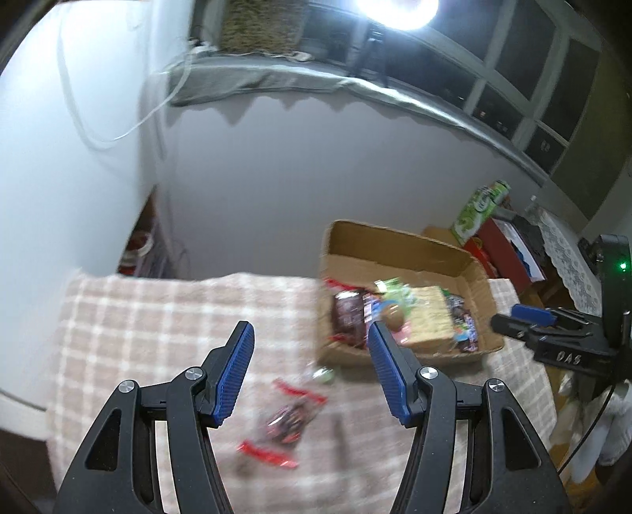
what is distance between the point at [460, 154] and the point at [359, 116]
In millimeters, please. 386 millimeters
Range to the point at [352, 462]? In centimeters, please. 19 centimeters
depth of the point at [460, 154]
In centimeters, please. 64 centimeters
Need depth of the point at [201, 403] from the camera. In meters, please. 0.07 meters
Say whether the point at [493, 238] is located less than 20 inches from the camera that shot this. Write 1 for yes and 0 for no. 0
